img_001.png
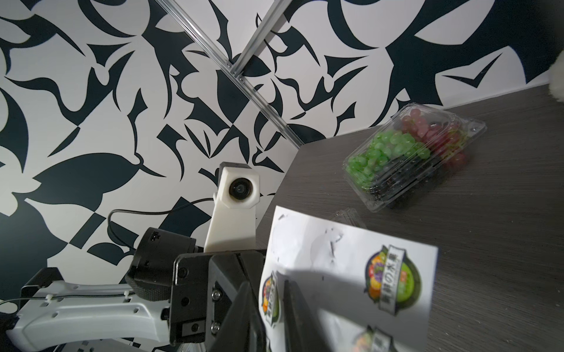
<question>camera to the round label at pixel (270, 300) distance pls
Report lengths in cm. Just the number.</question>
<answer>9</answer>
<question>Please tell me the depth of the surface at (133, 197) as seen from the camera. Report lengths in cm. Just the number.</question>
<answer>62</answer>
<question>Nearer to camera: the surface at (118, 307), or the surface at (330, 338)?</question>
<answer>surface at (330, 338)</answer>
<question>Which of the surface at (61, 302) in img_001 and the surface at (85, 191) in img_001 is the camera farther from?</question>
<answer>surface at (85, 191) in img_001</answer>
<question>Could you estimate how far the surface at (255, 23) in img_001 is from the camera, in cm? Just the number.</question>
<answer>57</answer>
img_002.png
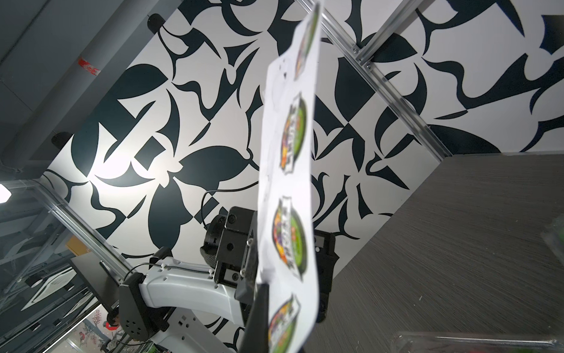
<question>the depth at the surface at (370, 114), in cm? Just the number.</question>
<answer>69</answer>
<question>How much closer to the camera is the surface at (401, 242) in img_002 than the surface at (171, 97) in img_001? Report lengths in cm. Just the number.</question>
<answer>13</answer>
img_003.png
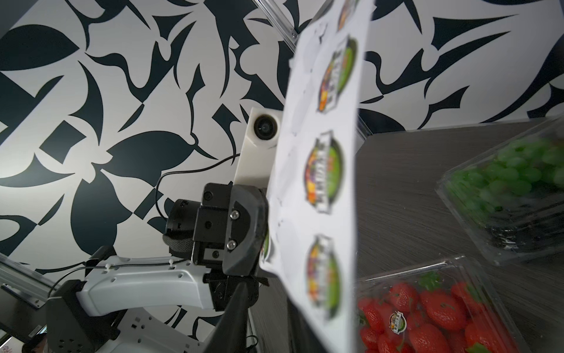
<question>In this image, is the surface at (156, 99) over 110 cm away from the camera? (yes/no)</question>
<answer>No.</answer>
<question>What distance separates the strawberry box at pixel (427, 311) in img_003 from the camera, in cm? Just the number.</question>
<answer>27</answer>
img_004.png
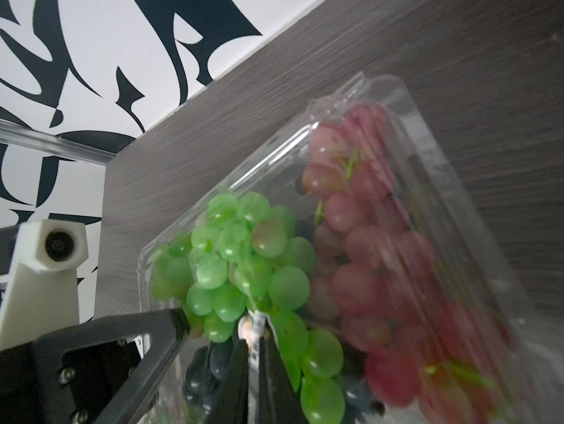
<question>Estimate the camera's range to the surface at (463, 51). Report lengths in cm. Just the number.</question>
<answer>14</answer>
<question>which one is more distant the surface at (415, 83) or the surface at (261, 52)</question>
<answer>surface at (261, 52)</answer>
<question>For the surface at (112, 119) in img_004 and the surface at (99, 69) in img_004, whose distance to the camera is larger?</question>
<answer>surface at (112, 119) in img_004</answer>
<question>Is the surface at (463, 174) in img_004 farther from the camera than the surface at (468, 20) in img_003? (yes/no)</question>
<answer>No.</answer>
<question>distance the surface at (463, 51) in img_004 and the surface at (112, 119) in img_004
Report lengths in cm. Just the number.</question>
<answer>53</answer>
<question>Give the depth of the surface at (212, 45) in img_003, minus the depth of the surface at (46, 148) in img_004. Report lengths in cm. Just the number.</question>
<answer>12</answer>
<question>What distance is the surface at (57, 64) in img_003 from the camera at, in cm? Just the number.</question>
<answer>50</answer>
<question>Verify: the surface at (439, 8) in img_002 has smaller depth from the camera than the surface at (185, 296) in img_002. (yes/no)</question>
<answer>No.</answer>
